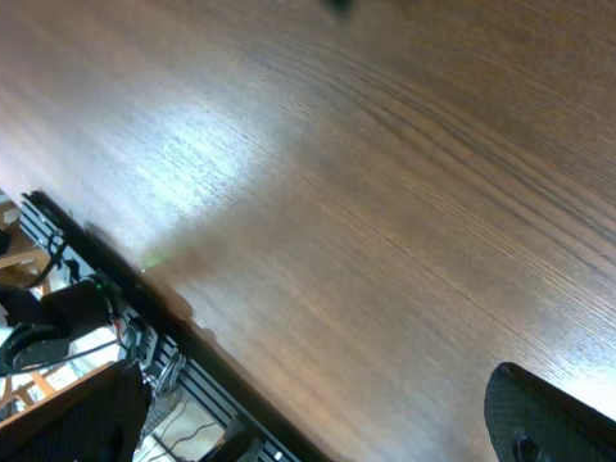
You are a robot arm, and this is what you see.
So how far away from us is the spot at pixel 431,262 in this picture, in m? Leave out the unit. 0.305
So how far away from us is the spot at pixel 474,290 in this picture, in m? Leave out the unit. 0.293
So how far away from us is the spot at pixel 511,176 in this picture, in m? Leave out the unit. 0.260
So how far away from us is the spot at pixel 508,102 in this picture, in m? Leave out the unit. 0.248
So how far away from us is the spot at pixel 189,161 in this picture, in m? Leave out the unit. 0.411
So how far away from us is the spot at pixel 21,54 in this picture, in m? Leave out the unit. 0.521
